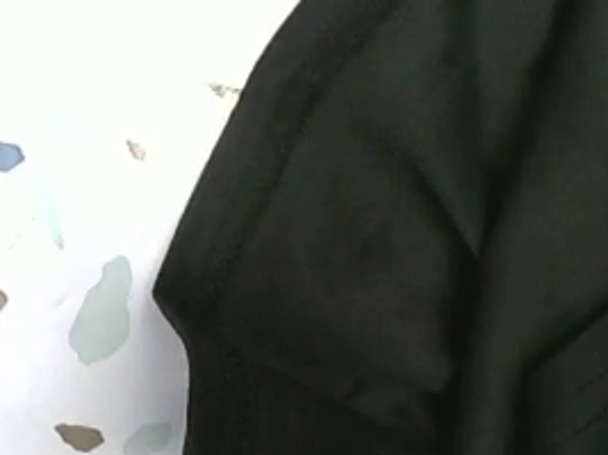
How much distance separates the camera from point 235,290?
7.55 inches

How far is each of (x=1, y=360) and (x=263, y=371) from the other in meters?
0.06

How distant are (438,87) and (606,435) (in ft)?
0.28

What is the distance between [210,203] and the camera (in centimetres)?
19.3

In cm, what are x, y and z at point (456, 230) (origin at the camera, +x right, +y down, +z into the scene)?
(3.4, 0.1, 20.0)

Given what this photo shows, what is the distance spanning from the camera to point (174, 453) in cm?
19.6

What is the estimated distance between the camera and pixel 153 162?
0.639 feet

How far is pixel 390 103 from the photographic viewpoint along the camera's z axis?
199mm

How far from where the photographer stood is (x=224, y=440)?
18.9cm

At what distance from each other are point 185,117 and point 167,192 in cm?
1.6

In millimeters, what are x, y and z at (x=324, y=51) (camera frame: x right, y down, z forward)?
(5, -37, 197)

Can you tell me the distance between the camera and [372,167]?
0.20 m

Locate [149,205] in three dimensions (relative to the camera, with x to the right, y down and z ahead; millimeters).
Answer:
(-33, -4, 195)

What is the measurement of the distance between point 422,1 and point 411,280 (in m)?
0.06

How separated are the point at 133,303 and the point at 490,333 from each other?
0.258ft

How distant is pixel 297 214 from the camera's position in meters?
0.20

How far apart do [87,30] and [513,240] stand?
0.330ft

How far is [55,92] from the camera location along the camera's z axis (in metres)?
0.19
